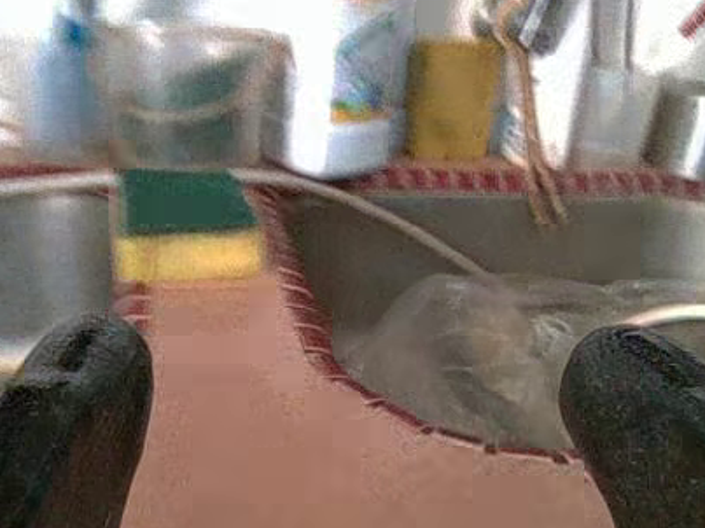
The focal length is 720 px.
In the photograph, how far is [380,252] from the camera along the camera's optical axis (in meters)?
0.52

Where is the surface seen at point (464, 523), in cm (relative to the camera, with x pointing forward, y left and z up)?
(19.4, -3.1, -7.2)

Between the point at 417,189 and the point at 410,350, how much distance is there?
127 mm

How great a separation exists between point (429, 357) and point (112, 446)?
0.40m

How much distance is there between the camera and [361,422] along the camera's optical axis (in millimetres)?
234

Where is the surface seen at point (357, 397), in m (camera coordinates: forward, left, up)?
(0.247, -0.002, -0.047)

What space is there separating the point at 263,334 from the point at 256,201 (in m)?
0.17

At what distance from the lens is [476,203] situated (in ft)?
1.77

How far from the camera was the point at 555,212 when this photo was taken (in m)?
0.56

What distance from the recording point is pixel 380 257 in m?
0.52

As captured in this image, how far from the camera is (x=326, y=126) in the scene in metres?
0.48

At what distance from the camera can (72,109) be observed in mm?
474

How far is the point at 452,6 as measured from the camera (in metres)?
0.57

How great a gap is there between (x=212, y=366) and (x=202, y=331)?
2.8cm

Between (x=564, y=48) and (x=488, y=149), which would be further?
(x=488, y=149)

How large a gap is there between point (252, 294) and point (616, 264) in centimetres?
37.4

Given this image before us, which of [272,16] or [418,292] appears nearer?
[418,292]

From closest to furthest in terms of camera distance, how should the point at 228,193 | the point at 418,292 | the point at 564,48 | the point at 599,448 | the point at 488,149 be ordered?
1. the point at 599,448
2. the point at 228,193
3. the point at 418,292
4. the point at 564,48
5. the point at 488,149

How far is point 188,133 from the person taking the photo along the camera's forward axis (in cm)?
44.1

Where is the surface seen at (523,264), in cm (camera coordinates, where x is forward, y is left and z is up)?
(56.9, -13.5, -0.1)

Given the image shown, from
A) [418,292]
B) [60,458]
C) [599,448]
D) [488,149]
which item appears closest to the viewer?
[60,458]

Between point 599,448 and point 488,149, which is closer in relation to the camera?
point 599,448

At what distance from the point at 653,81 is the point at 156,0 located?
0.38 m
